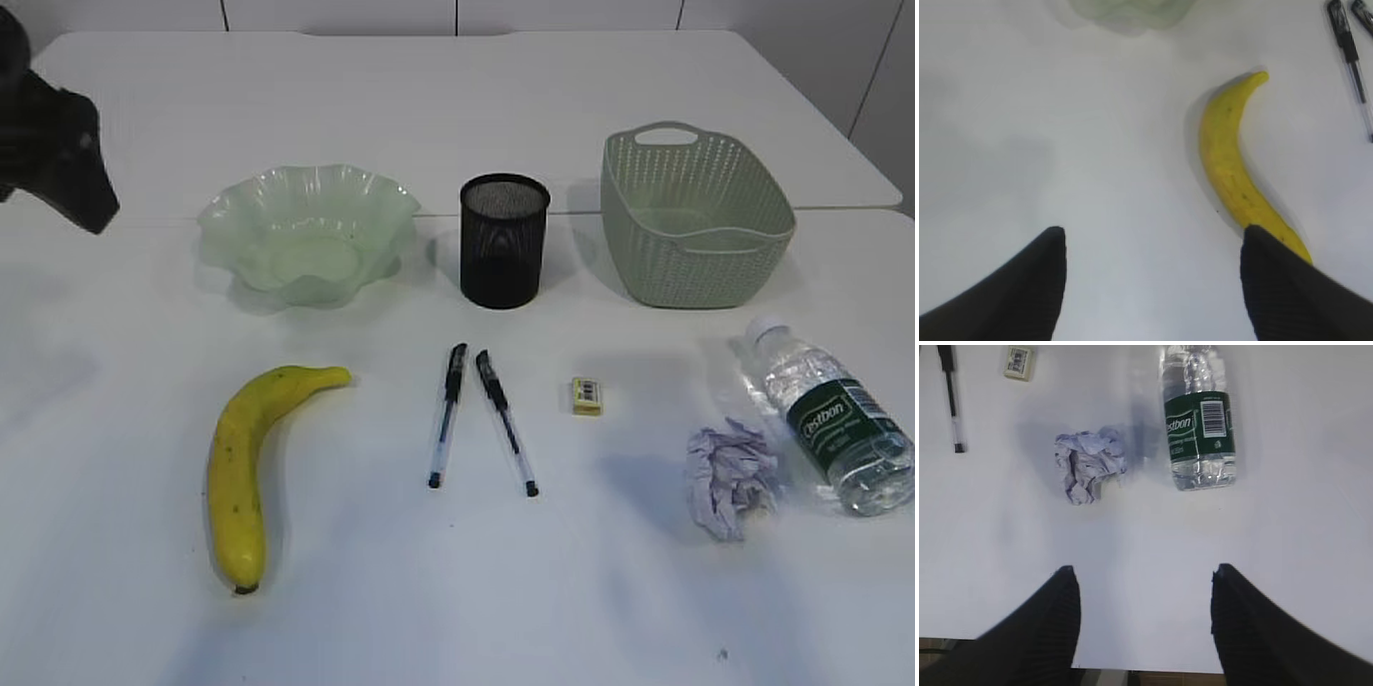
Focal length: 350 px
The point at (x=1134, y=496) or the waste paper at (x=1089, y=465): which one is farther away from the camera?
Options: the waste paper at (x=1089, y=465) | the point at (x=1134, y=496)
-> the point at (x=1134, y=496)
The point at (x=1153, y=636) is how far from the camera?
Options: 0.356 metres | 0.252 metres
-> 0.356 metres
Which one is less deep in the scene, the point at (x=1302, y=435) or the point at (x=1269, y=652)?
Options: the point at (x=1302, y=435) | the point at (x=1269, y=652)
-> the point at (x=1269, y=652)
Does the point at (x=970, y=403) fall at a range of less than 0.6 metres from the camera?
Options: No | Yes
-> Yes
